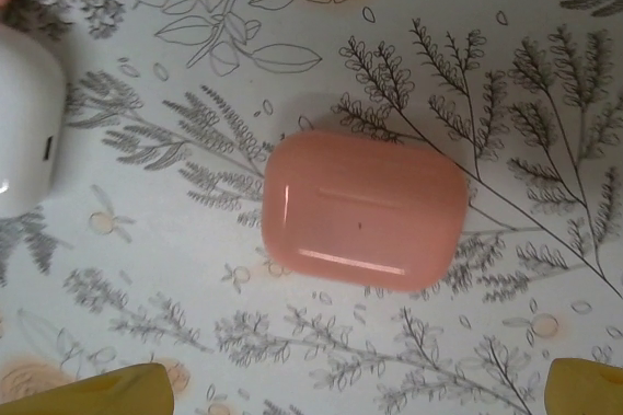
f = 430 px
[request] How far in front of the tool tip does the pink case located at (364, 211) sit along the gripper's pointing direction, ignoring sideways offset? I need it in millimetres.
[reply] About 38 mm
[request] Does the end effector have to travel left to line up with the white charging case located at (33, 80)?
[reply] Yes
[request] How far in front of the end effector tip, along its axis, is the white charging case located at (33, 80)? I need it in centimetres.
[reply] About 5.7 cm
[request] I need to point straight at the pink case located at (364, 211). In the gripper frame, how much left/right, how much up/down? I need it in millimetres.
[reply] Right by 2 mm / up by 23 mm
